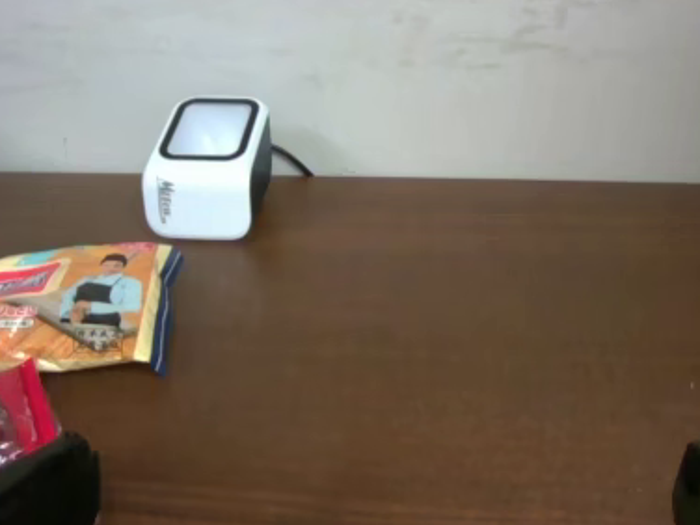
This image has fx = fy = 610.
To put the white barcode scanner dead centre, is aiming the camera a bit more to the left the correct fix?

yes

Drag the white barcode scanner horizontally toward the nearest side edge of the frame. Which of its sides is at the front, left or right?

left

